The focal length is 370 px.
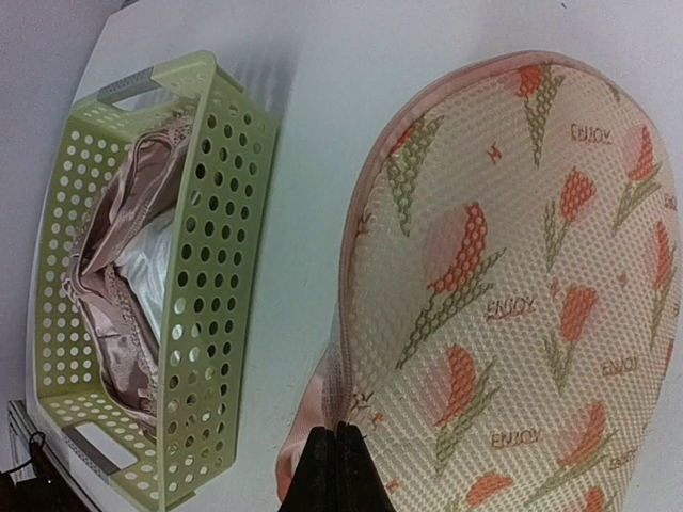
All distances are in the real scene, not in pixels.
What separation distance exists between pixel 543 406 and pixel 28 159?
67.2 centimetres

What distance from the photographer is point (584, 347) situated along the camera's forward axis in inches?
6.16

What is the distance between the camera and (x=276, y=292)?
0.794 feet

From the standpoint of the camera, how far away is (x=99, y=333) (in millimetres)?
260

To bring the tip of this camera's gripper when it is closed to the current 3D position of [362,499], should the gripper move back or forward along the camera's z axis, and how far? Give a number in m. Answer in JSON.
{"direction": "back", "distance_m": 0.034}

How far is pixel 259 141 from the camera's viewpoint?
0.23 meters

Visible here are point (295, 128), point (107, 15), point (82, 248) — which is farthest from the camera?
point (107, 15)

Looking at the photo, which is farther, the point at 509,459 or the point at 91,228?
the point at 91,228

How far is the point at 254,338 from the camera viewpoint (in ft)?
0.81

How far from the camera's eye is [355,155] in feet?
0.74

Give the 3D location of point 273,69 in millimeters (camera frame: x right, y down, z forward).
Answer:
(-48, -150, 265)

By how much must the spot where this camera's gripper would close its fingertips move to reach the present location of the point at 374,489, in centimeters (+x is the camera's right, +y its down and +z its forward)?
(0.7, -0.5, -3.1)

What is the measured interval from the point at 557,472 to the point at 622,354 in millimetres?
72

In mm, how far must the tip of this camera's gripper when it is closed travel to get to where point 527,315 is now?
120

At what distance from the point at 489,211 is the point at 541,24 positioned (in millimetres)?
143

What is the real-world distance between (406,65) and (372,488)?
23.5cm

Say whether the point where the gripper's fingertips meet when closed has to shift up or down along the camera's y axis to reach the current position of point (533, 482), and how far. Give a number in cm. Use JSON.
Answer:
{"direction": "down", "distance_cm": 6.8}

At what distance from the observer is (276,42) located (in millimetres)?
268

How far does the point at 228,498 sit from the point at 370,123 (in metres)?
0.30

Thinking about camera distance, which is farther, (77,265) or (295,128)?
(295,128)

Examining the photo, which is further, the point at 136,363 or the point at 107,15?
the point at 107,15

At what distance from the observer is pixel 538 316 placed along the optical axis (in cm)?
16.3

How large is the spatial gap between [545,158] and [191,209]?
192mm

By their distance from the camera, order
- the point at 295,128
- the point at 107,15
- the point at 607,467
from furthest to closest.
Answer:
the point at 107,15 → the point at 295,128 → the point at 607,467

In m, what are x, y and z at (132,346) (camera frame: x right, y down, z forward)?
(-0.161, 0.071, 0.259)

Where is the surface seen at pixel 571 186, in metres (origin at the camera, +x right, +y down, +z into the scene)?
(0.127, -0.038, 0.166)

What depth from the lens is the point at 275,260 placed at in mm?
245
